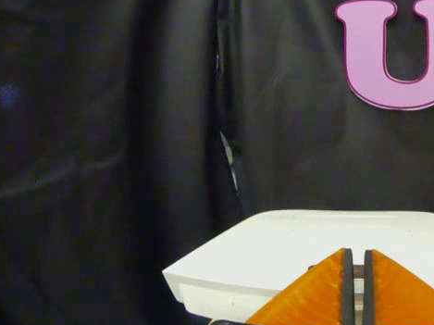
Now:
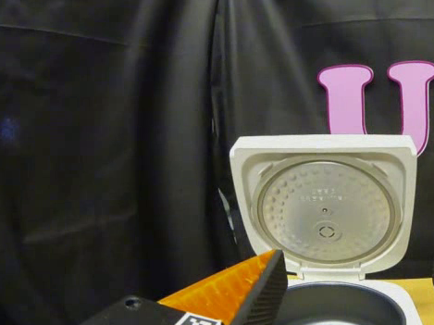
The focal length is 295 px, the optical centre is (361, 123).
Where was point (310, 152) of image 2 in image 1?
moved
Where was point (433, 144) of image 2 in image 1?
out of view
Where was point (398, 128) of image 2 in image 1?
[422, 66]
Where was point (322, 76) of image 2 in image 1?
[340, 10]
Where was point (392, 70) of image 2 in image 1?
[419, 5]
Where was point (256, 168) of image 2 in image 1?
moved
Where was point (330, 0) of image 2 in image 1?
out of view
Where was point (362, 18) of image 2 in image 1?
out of view
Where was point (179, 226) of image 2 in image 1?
[175, 174]
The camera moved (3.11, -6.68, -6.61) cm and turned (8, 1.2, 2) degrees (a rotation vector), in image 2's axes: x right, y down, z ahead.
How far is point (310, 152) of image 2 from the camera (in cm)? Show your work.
In image 1: it moved, so can't triangulate
Depth: about 33.8 cm
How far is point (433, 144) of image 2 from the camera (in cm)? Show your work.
In image 1: out of view, so can't triangulate
Depth: about 72.4 cm
